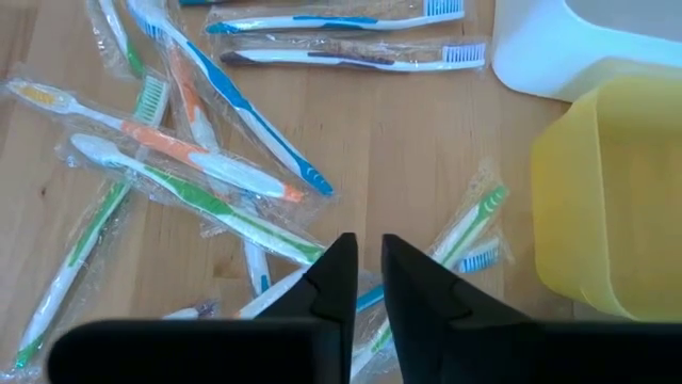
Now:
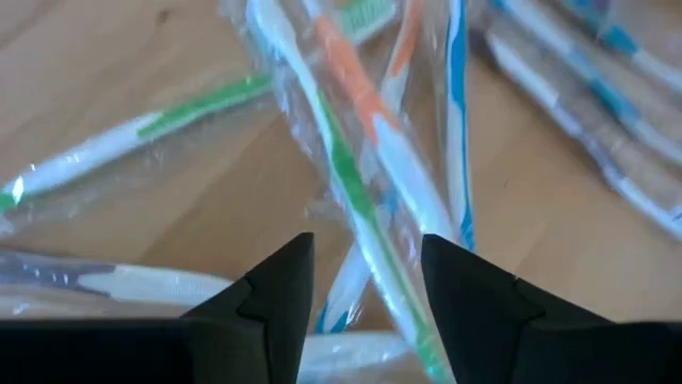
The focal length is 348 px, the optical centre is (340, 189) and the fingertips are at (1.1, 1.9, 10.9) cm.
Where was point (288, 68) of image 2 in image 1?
[128, 167]
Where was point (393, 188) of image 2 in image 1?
[242, 188]
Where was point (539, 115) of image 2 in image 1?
[313, 67]
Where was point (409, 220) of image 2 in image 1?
[264, 199]
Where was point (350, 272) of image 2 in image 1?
[251, 253]
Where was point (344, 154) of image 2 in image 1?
[187, 188]
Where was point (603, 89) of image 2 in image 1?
[338, 24]
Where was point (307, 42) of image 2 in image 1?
[127, 145]
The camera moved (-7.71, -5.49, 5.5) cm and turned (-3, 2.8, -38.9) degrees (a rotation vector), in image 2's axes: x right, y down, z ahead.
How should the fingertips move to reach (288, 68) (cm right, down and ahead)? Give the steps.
Same point in image 1: (128, 167)
Lens distortion: small
Without the rotation = (128, 167) rotated by (3, -2.8, 38.9) degrees = (172, 9)
Disparity in x = 172 - 288 = -116 px
Pixels from centre = 172 - 340 = -168 px
Depth = (focal length · move right - pixels from centre · move ahead) / disparity = (348 · (-7.71) - (-168) · 5.5) / (-116) = (-2683.08 - (-924)) / (-116) = -1759.08 / (-116) = 15.2 cm
Right of the camera = (x - centre x) · depth / focal length = (288 - 340) · 15.2 / 348 = -2.3 cm
Down from the camera = (y - centre y) · depth / focal length = (68 - 189) · 15.2 / 348 = -5.3 cm
From the fingertips = (right, down, depth) - fingertips = (-2.3, -5.3, 15.2) - (1.1, 1.9, 10.9) = (-3.4, -7.2, 4.3) cm
Is that point where the fingertips would close? no
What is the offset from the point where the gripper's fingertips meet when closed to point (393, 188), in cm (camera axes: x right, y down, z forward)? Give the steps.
Same point in image 1: (242, 188)
Lens distortion: small
Without the rotation = (242, 188) rotated by (3, -2.8, 38.9) degrees = (253, 103)
Disparity in x = 253 - 393 = -140 px
Pixels from centre = 253 - 340 = -87 px
Depth = (focal length · move right - pixels from centre · move ahead) / disparity = (348 · (-7.71) - (-87) · 5.5) / (-140) = (-2683.08 - (-478.5)) / (-140) = -2204.58 / (-140) = 15.7 cm
Right of the camera = (x - centre x) · depth / focal length = (393 - 340) · 15.7 / 348 = 2.4 cm
Down from the camera = (y - centre y) · depth / focal length = (188 - 189) · 15.7 / 348 = 0.0 cm
From the fingertips = (right, down, depth) - fingertips = (2.4, 0.0, 15.7) - (1.1, 1.9, 10.9) = (1.3, -1.9, 4.8) cm
Is that point where the fingertips would close? no
